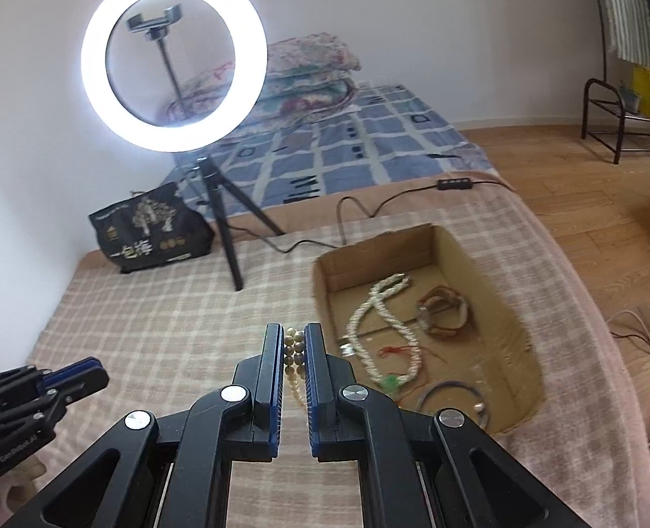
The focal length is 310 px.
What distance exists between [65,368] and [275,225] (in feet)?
1.338

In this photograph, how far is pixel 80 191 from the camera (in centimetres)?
63.5

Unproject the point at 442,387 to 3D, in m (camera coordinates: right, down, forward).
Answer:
(0.117, 0.121, 0.275)

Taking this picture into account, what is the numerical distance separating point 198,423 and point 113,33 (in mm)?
448

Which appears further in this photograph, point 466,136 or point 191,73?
point 466,136

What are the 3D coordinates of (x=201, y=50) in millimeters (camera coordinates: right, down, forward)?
(-603, -1091, 1225)

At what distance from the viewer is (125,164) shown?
0.827 meters

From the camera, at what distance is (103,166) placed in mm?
723

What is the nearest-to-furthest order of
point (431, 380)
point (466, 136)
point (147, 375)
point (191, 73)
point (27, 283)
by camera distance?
point (431, 380) < point (147, 375) < point (27, 283) < point (191, 73) < point (466, 136)

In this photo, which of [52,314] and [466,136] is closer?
[52,314]

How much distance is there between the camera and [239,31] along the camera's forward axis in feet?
0.864

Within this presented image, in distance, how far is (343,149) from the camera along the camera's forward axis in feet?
2.663

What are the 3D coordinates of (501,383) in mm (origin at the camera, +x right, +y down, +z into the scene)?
(177, 118, 257)

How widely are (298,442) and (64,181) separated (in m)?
0.807

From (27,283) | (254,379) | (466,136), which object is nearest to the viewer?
(254,379)

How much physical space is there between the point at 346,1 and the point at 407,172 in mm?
1142

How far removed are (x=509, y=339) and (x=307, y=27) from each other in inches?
61.01

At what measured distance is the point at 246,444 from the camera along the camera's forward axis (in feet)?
0.209

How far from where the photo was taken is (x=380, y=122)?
94.5 cm

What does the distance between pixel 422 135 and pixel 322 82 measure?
428 mm

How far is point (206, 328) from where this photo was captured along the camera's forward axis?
0.411 metres

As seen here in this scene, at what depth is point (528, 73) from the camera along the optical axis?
1240mm
